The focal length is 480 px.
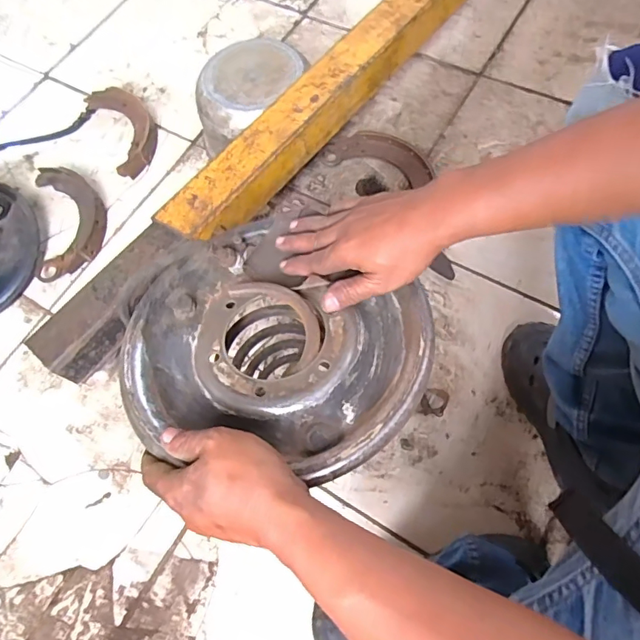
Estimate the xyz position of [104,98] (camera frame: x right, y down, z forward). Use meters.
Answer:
(-0.414, -0.426, 0.922)

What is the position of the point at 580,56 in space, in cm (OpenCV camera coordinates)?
(50.5, -51.1, 93.2)

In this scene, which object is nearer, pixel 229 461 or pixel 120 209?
pixel 229 461

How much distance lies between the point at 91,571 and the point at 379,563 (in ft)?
1.770

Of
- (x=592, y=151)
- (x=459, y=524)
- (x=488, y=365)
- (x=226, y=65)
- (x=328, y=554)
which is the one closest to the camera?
(x=328, y=554)

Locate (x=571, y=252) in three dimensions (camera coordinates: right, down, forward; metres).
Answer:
(0.251, -0.067, 0.480)

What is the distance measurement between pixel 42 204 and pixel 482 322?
2.598ft

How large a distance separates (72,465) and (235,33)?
90.5 cm

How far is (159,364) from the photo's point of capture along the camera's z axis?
43.3 centimetres

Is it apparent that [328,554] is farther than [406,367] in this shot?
No

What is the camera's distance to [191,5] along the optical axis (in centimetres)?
104.8

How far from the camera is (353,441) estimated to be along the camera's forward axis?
0.355m

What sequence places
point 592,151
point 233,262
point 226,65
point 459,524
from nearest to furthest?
point 592,151 → point 233,262 → point 459,524 → point 226,65

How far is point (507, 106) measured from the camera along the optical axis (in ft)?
2.953

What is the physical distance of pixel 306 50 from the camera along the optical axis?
0.991 meters

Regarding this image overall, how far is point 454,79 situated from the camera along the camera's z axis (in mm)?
933

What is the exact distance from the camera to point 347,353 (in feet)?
1.345

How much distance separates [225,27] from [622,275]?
972mm

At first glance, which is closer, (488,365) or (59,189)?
(488,365)

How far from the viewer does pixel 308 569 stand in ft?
0.895

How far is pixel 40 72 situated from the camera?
99.3cm

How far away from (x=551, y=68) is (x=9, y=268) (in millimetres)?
1042

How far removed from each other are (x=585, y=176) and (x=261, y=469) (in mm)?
291
